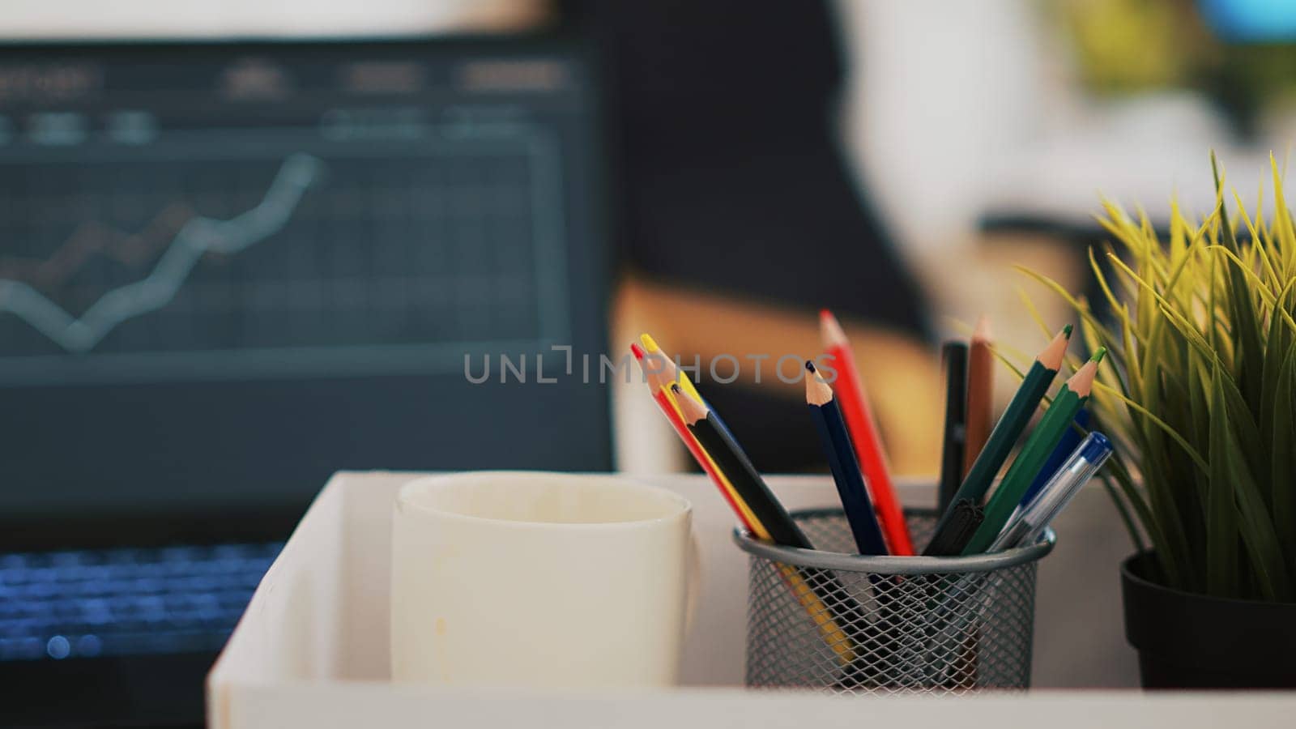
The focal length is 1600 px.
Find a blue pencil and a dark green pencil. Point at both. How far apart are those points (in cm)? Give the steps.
Blue pencil: pixel (844, 465), depth ≈ 44.5 cm
Dark green pencil: pixel (1010, 426), depth ≈ 43.8 cm
Difference across the image ≈ 4.6 cm
Depth difference = 44.5 - 43.8 = 0.7 cm
Straight-line distance = √(difference across the image² + depth difference²) = √(4.6² + 0.7²) = 4.7 cm
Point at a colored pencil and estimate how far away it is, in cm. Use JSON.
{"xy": [757, 528], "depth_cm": 45.3}
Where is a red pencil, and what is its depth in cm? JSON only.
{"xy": [863, 436], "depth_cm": 49.1}
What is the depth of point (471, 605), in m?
0.419
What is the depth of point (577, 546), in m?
0.414
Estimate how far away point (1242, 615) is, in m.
0.427
